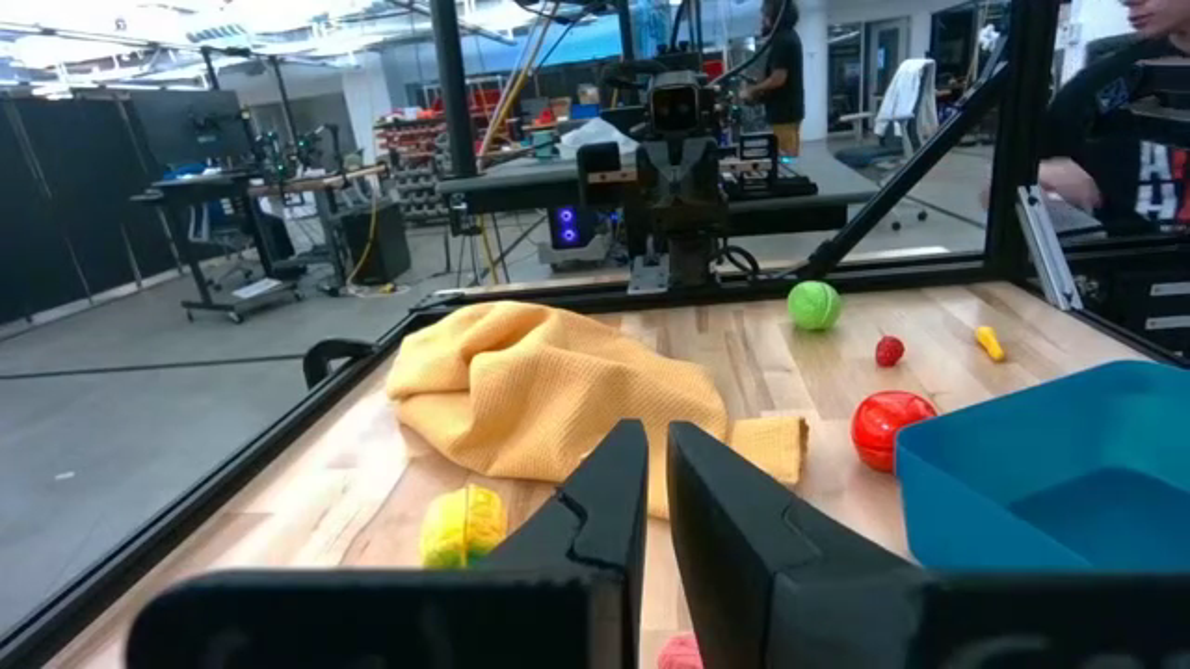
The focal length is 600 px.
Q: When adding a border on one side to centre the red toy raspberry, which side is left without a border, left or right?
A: left
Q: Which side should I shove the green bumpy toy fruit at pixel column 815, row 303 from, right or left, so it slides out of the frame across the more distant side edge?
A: right
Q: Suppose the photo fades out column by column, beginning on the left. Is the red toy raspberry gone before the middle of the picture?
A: no
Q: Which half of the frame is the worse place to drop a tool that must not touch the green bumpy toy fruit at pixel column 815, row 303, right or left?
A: right
